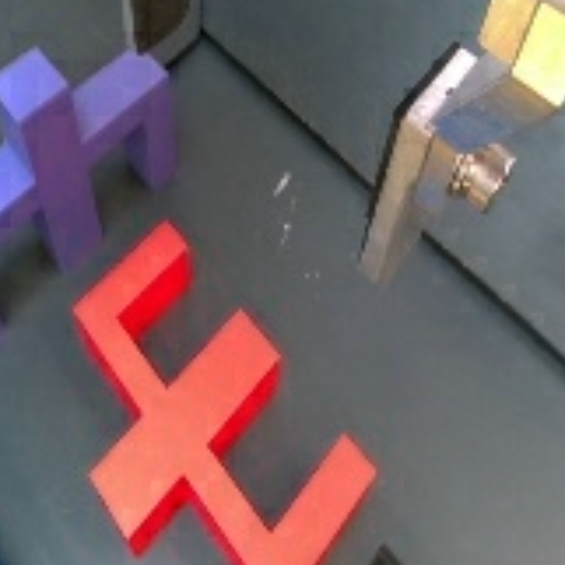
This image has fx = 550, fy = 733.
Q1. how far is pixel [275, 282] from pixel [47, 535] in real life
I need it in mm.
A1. 165

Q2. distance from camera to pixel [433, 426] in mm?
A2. 314

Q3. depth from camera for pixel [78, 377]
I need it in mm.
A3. 306

